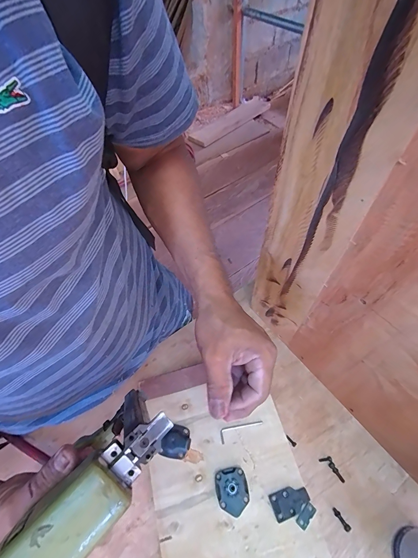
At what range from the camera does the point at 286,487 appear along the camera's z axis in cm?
38.7

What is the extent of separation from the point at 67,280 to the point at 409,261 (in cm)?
27.8

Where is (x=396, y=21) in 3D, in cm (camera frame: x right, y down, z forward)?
(10.3, -14.1, 15.2)

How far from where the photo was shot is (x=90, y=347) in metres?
0.268

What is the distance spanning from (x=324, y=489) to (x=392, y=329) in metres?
0.272

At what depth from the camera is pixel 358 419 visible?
1.415ft

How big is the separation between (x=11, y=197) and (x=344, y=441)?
1.661 ft

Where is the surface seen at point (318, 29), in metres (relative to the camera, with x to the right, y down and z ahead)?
(0.073, -0.166, 0.185)

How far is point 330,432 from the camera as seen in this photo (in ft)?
1.409

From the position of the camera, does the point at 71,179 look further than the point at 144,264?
No

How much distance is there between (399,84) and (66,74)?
19.3cm

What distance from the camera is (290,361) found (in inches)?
19.18

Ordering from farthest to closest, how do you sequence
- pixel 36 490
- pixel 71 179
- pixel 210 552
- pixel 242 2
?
pixel 242 2 > pixel 210 552 > pixel 36 490 > pixel 71 179

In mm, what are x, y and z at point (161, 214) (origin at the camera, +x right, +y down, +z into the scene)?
(-59, -80, 342)

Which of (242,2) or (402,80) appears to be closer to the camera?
(402,80)

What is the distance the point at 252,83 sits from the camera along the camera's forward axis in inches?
95.44

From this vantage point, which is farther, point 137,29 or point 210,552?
point 210,552

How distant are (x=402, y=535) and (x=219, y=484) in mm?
241

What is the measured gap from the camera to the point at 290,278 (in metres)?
0.376

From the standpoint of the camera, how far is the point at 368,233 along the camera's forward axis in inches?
9.43

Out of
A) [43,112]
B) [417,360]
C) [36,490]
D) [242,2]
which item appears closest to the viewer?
[43,112]

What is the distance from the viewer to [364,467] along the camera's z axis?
1.317 feet
